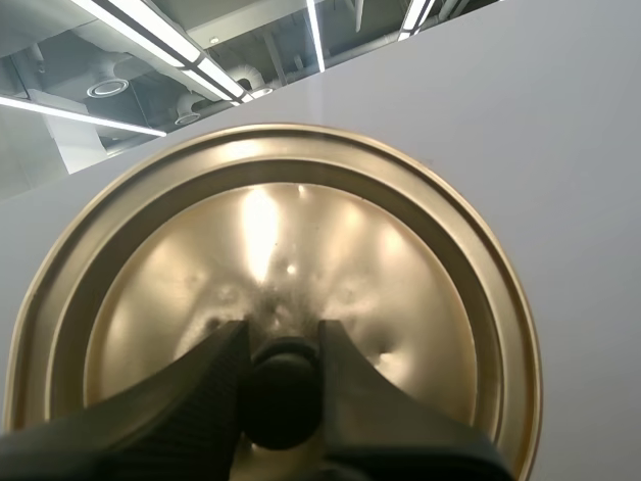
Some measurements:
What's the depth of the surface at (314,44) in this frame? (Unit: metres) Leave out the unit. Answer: 1.96
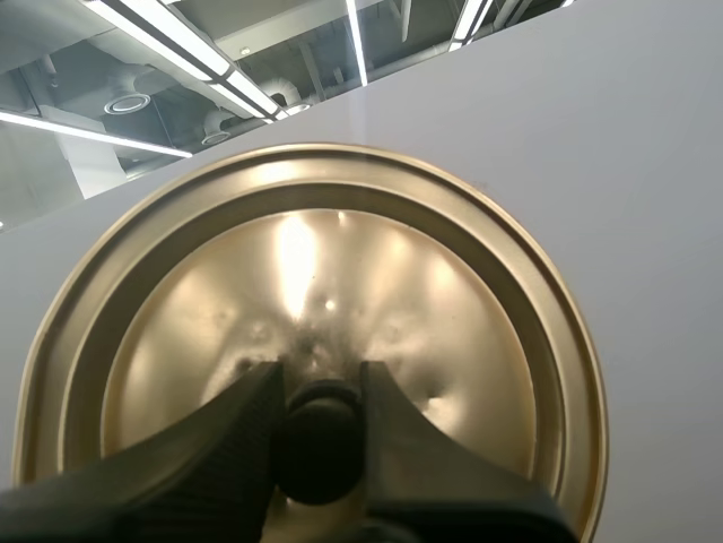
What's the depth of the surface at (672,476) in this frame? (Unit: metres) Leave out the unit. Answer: 0.29
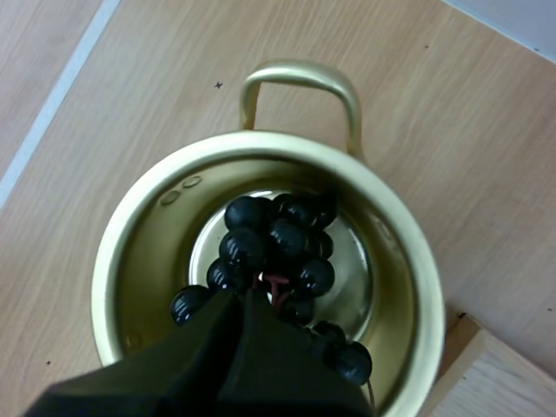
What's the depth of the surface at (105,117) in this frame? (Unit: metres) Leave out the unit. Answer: 0.24
